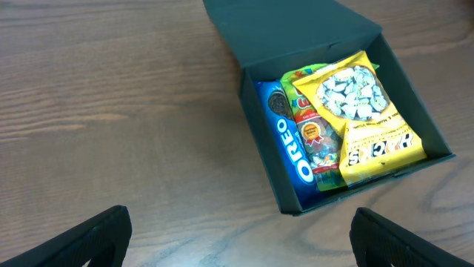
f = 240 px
<question>From the tips of the fingers, how far forward along the approach axis is the box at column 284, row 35, in m? Reply in plain English.</question>
<answer>About 0.29m, forward only.</answer>
<question>Measured only along the gripper's pointing direction, how far away from the fingertips is the Oreo packet at column 272, row 96, in m? Reply in plain English.</question>
<answer>0.24m forward.</answer>
<question>Is the box leftward or rightward of the gripper? Reply in plain English.</question>
<answer>Easy: right.</answer>
<question>From the end effector's own viewpoint, up or down to point at the box? Reply in plain English.</question>
<answer>Move the hand up.</answer>
<question>Give me the side offset to the Oreo packet at column 272, row 96, measured from the fingertips. Use m. Reply in plain English.</question>
<answer>My estimate is 0.04m right.</answer>
